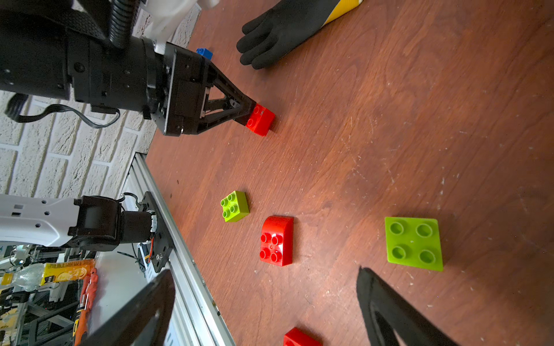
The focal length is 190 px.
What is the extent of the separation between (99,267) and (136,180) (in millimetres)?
309

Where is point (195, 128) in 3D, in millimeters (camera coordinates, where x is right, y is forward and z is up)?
(-72, 195, 39)

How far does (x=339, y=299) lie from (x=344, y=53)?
235 millimetres

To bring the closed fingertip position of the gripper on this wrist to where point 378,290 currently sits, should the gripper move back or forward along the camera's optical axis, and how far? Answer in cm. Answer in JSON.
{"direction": "back", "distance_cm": 1.7}

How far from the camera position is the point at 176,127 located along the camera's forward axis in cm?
18.1

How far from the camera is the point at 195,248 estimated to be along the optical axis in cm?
33.4

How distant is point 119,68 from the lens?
0.16 m

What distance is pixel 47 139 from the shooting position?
0.49 meters

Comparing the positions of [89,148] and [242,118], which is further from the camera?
[89,148]

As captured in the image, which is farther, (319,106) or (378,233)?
(319,106)

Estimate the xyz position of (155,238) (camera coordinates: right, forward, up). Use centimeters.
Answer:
(-23.6, 41.0, -13.5)

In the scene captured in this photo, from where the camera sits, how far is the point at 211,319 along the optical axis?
27.7cm

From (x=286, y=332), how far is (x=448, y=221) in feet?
0.59

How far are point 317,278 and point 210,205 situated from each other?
0.20 meters

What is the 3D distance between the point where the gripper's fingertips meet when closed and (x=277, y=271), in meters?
0.14

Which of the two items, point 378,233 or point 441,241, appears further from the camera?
point 378,233

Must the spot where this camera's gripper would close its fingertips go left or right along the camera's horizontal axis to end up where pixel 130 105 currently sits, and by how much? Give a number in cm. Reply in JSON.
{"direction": "left", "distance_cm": 12.2}

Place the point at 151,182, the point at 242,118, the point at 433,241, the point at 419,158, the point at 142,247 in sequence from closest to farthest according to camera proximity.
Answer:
the point at 433,241 < the point at 419,158 < the point at 242,118 < the point at 142,247 < the point at 151,182

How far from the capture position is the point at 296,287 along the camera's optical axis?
20.6cm

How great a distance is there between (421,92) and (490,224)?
0.10 m

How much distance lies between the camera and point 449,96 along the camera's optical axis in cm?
15.3

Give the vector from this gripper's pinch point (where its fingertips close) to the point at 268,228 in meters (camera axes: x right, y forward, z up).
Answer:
(0.001, 0.125, -0.012)

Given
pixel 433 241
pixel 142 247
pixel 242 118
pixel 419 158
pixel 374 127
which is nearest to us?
pixel 433 241

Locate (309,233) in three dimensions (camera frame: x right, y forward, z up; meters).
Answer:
(0.045, 0.208, -0.063)

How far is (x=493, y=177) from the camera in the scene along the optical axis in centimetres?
13.1

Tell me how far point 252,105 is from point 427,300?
0.24 metres

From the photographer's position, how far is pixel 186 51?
0.17 m
